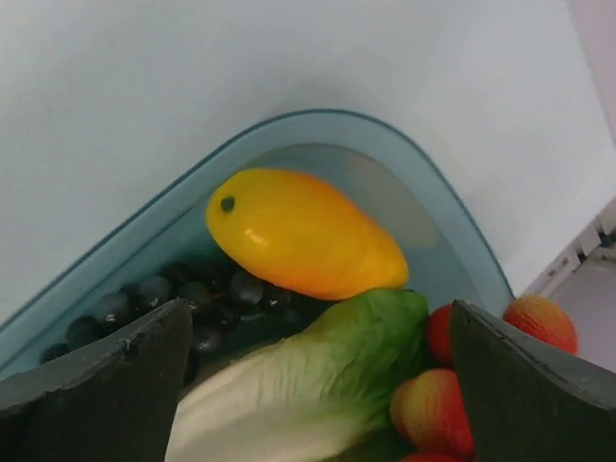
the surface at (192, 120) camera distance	252 millimeters
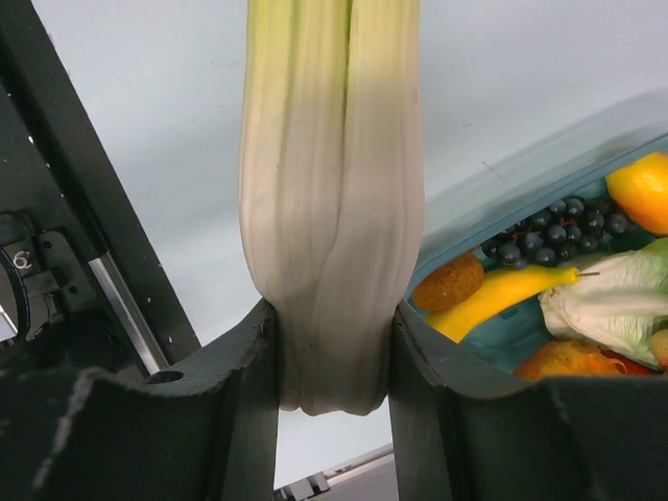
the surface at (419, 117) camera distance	115 millimeters
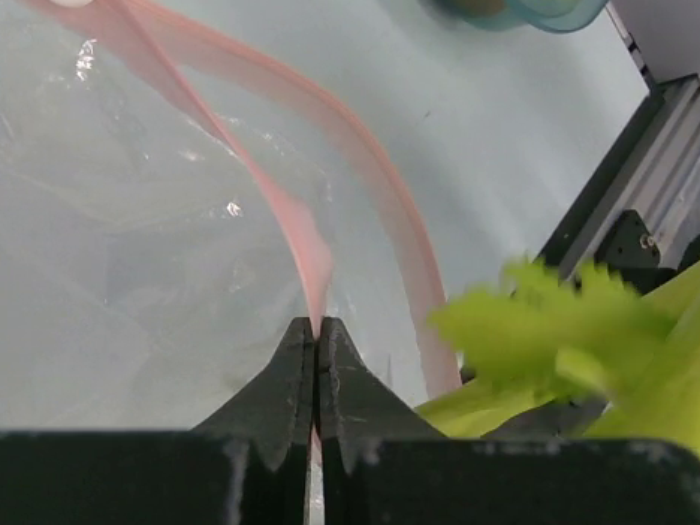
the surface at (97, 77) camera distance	334 millimeters
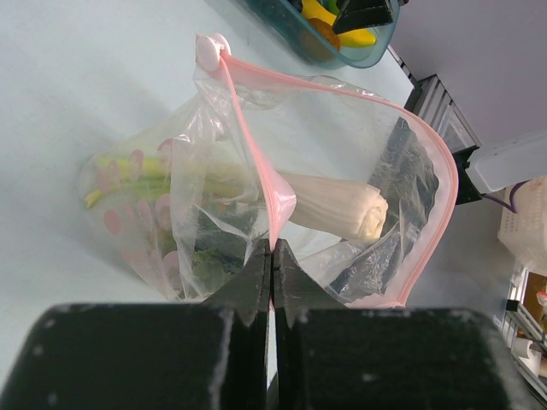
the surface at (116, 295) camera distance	349 millimeters
